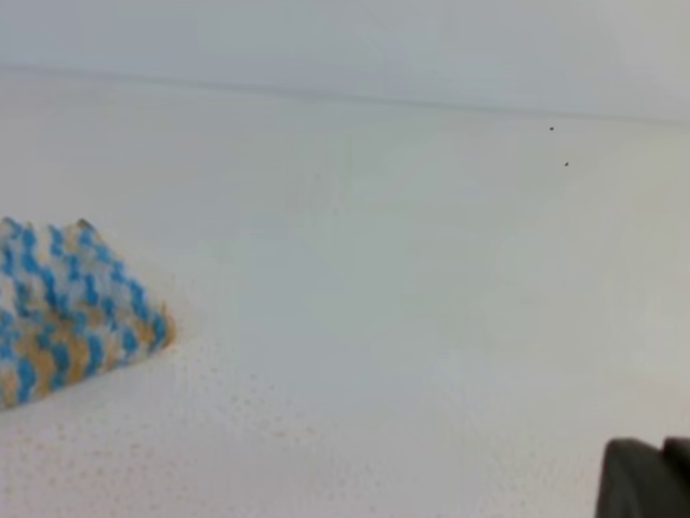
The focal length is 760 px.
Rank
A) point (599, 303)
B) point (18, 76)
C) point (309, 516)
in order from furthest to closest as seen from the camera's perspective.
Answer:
point (18, 76)
point (599, 303)
point (309, 516)

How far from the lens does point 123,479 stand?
278mm

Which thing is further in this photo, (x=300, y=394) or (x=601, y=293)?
(x=601, y=293)

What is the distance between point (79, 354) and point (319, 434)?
10.1cm

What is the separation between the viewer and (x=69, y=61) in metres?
0.538

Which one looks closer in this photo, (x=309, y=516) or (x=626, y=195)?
(x=309, y=516)

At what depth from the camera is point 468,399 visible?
338mm

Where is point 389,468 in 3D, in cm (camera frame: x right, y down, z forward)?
(1.8, 8.4, 30.0)

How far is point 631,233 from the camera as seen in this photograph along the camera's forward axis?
47.6 cm

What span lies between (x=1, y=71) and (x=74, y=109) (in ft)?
0.238

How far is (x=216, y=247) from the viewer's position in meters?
0.401

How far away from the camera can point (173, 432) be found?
29.9 centimetres

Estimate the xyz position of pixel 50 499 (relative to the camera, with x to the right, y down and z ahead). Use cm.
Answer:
(-10.4, 8.5, 26.6)

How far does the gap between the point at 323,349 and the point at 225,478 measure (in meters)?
0.085

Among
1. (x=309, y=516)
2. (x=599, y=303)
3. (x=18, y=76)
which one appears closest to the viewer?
(x=309, y=516)

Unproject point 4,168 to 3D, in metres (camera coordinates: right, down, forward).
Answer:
(-0.190, -0.050, 0.431)

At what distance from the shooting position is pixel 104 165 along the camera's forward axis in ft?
1.470

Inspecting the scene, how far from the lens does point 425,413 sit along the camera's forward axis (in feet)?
1.073

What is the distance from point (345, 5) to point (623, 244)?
0.245 metres

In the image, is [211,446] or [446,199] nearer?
[211,446]

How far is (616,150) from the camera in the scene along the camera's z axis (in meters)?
0.568

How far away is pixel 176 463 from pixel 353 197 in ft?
0.725
